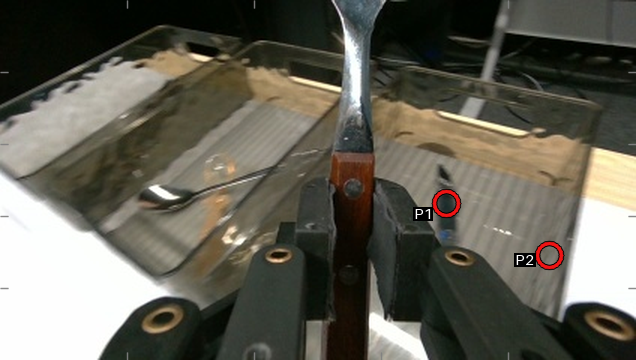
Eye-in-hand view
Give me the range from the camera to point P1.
28.1 cm
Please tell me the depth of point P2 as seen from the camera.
19.8 cm
